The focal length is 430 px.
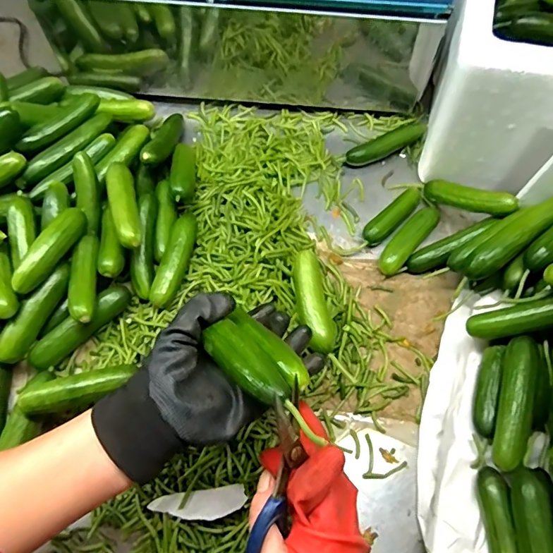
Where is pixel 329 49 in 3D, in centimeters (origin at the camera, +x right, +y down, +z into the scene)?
(8.4, -35.9, 68.3)

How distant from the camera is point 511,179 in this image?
522 mm

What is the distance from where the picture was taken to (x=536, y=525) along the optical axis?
33.6 cm

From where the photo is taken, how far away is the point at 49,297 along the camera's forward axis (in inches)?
17.38

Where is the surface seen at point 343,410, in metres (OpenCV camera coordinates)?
(0.071, 0.141, 0.453)

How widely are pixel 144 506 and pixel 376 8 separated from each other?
571 millimetres

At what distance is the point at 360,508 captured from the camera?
0.417m

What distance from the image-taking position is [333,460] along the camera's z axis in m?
0.279

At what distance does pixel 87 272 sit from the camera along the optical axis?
0.447m

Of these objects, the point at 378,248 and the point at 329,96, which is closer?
the point at 378,248

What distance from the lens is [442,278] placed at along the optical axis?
1.727 ft

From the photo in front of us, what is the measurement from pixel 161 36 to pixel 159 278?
15.49 inches

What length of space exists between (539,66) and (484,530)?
1.382 feet

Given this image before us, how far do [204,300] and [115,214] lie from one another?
192 mm

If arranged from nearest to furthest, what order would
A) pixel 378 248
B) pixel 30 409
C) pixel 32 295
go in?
1. pixel 30 409
2. pixel 32 295
3. pixel 378 248

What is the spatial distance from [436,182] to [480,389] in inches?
10.17

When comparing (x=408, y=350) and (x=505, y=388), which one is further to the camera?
(x=408, y=350)

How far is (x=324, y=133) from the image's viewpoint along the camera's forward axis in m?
0.608

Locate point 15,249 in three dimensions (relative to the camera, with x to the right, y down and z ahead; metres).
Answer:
(-0.276, -0.029, 0.456)

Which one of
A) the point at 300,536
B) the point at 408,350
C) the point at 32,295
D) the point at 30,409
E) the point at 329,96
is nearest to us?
the point at 300,536

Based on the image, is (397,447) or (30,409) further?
(397,447)

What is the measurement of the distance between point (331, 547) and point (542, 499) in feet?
0.629

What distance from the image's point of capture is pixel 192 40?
2.088ft
